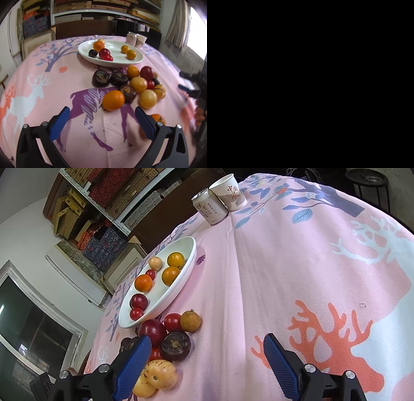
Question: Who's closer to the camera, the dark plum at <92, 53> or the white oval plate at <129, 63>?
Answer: The white oval plate

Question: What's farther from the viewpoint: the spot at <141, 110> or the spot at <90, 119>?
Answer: The spot at <90, 119>

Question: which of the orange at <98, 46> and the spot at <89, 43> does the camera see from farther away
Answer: The spot at <89, 43>

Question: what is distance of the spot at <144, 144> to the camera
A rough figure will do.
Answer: 0.10 meters

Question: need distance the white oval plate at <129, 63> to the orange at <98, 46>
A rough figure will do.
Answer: 0.14 meters

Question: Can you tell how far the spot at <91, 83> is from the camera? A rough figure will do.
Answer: 0.19 meters

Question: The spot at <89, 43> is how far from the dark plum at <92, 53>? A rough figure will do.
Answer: 0.12 meters

